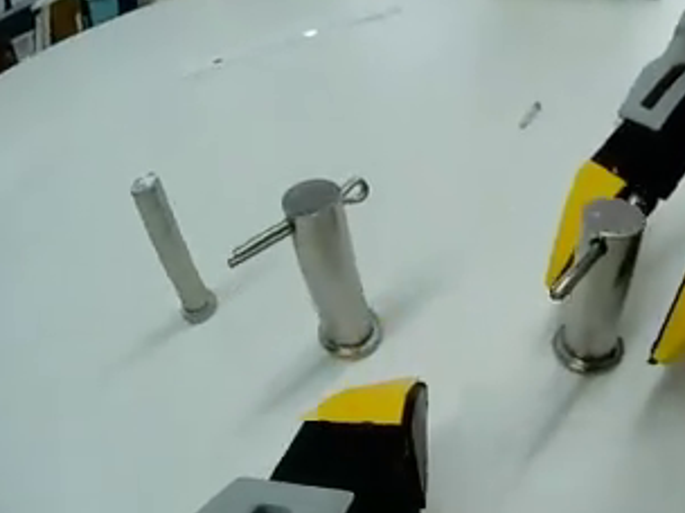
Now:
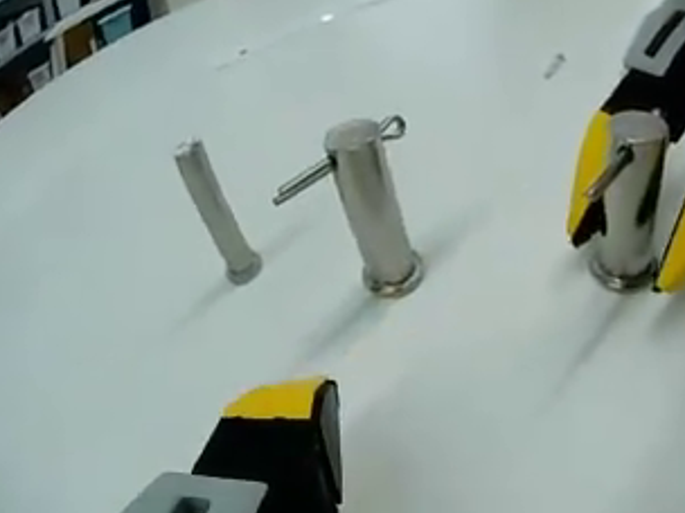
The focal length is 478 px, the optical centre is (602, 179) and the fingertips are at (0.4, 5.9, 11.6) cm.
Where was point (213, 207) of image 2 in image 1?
[169, 241]
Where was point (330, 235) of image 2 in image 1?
[287, 282]
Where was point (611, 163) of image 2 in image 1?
[585, 253]
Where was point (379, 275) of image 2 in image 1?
[335, 335]
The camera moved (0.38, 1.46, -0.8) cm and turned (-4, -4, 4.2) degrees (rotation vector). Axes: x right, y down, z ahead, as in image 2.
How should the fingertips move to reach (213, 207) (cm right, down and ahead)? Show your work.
Same point in image 1: (169, 241)
Lens distortion: too large to triangulate
Estimated depth ≈ 13.8 cm
Right of the camera ≈ -14.9 cm
Down from the camera ≈ 1.1 cm
From the fingertips = (right, down, depth) - fingertips = (-14.9, 1.1, 13.8) - (0.4, 5.9, 11.6) = (-15.3, -4.8, 2.2) cm
Would the fingertips close on that exact spot? no
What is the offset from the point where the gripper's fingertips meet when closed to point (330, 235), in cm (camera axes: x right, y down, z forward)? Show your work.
Same point in image 1: (287, 282)
Lens distortion: too large to triangulate
Estimated depth ≈ 18.6 cm
Right of the camera ≈ -12.1 cm
Down from the camera ≈ 2.5 cm
From the fingertips = (right, down, depth) - fingertips = (-12.1, 2.5, 18.6) - (0.4, 5.9, 11.6) = (-12.5, -3.4, 7.0) cm
Would the fingertips close on that exact spot? no
